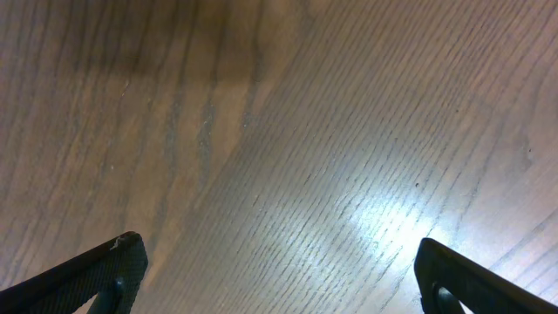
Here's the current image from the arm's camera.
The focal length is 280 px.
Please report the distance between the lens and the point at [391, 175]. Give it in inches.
7.6 in.

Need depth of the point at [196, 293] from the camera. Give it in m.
I'd say 0.210 m.

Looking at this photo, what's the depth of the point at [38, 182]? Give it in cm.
Around 18.3 cm.

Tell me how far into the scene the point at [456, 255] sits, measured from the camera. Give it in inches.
Roughly 3.1 in.

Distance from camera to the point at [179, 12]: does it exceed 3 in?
yes

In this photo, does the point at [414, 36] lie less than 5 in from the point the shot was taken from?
no

